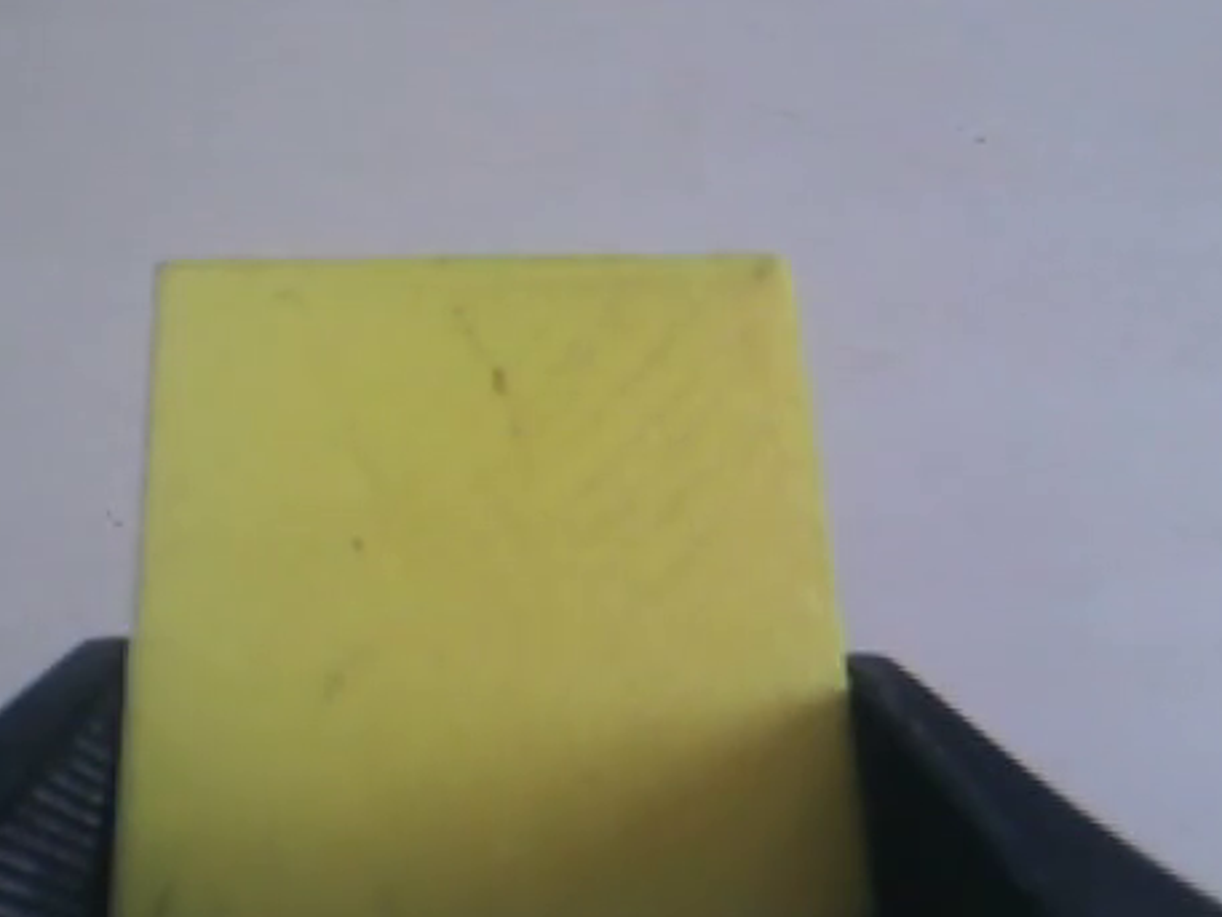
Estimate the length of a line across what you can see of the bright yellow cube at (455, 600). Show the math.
Real size ≈ 5.3 cm
Endpoints: (141, 613), (830, 586)
Size in pixels = √((830 − 141)² + (613 − 586)²) = 690 px
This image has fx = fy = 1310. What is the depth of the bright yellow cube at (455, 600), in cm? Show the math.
Depth = focal length × real size / size in pixels = 1310 × 5.3 / 690 = 10.1 cm
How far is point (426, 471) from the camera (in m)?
0.103
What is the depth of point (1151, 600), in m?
0.311
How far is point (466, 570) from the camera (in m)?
0.101
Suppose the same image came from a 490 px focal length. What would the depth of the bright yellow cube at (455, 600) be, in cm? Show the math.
Depth = focal length × real size / size in pixels = 490 × 5.3 / 690 = 3.8 cm
